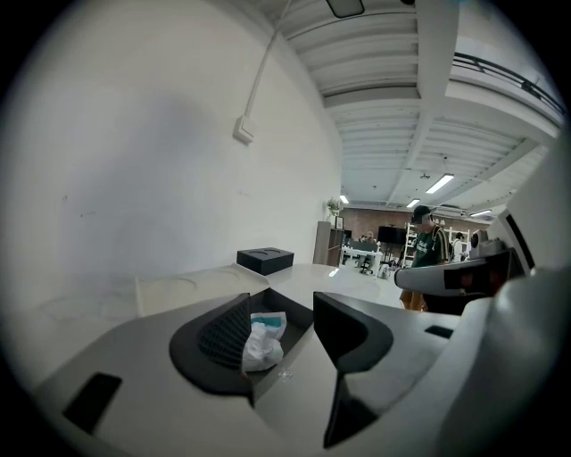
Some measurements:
Identify whichever of point (345, 193) and point (393, 160) lies farther from the camera.
Point (345, 193).
Can you tell how far point (254, 118) is from the camera (centimetres)?
About 52.6 cm from the camera.
What's the z-distance of point (229, 194) from the camera (centimetres)?
That's 49.9 cm.
What's the depth to point (322, 261) (centimetres)?
Close to 132.0 cm.
what is distance of point (302, 224) to the camera
(in centimetres)
Maybe 105.3 cm.
90 cm: is point (215, 177) farther than that from the camera? (Y/N)
N.
How far are point (302, 224) and point (393, 160) from each other (centimetres)?
295.4 cm
What's the spatial distance between point (254, 118) and point (322, 261) (centimetres)?
Close to 128.2 cm.
